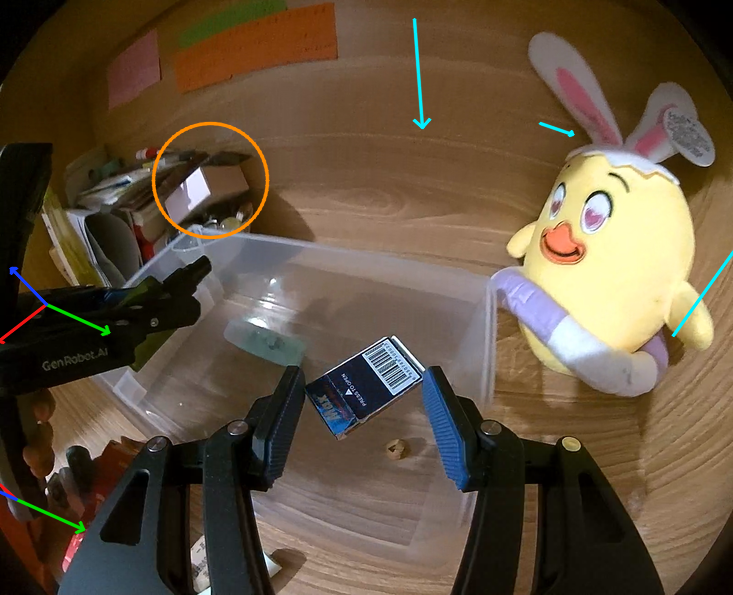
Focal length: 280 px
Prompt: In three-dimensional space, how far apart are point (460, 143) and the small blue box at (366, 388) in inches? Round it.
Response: 9 inches

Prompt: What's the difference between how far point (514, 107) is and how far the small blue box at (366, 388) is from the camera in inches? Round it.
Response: 2 inches

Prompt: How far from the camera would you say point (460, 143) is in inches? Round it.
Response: 8 inches

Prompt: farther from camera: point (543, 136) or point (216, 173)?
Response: Point (216, 173)

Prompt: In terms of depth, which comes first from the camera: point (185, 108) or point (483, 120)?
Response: Point (483, 120)

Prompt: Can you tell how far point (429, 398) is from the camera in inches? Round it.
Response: 4 inches

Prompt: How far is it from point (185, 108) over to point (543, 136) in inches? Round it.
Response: 15 inches

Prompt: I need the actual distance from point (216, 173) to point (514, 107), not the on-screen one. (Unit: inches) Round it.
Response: 12 inches

